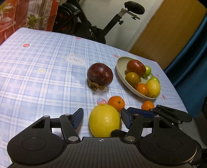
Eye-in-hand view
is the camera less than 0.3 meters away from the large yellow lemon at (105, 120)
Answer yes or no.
Yes

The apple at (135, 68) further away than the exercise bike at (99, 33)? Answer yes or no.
No

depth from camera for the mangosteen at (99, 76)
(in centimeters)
About 19.9 centimeters

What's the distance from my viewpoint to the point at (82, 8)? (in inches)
About 37.6 inches

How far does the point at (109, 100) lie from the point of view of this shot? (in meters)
About 0.201 meters

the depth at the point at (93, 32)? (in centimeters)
About 92.3 centimeters

